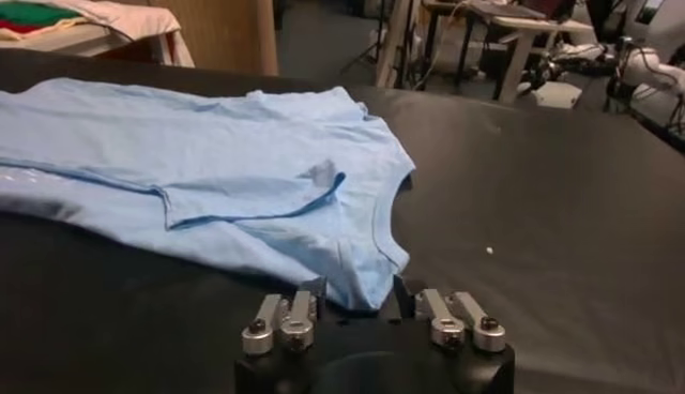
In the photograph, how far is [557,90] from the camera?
2492 millimetres

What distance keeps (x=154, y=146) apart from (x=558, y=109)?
2.030ft

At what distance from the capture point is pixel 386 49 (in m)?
2.447

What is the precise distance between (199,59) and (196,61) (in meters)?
0.020

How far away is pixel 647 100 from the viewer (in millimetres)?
1459

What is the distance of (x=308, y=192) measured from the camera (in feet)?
1.108

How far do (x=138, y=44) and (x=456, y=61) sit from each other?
10.213 ft

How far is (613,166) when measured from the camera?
0.447m

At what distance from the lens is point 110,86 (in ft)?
1.747

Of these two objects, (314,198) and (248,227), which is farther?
(314,198)

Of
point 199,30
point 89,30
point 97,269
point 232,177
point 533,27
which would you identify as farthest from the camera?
point 199,30

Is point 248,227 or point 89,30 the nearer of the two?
point 248,227

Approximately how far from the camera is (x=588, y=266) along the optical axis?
0.301 metres

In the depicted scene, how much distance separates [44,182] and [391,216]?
12.95 inches

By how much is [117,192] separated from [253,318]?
199 millimetres

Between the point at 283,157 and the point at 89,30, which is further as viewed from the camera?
the point at 89,30

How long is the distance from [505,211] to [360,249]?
0.172 metres

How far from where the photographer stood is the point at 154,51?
1171mm

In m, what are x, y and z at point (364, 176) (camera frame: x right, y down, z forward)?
(0.021, -0.029, 0.381)

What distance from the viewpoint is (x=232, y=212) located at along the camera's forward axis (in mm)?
310

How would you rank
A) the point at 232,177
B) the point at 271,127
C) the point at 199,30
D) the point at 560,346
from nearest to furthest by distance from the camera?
the point at 560,346 → the point at 232,177 → the point at 271,127 → the point at 199,30

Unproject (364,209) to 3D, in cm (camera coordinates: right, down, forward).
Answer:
(1.9, 0.6, 33.3)

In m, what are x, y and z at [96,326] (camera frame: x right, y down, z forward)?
(-0.164, 0.081, 0.230)
